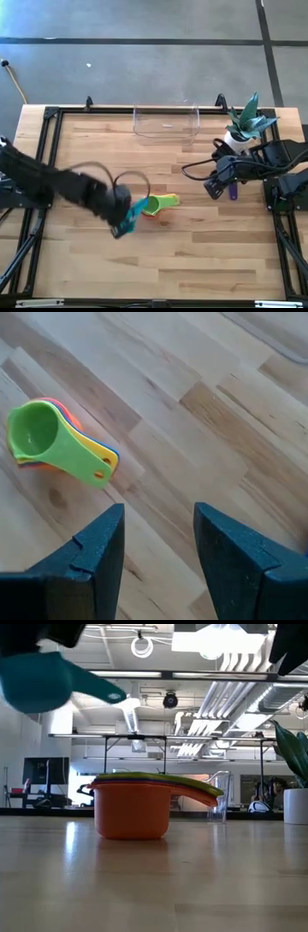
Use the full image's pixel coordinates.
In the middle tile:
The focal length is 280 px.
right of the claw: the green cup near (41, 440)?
no
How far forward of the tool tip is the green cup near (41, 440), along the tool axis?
228 millimetres
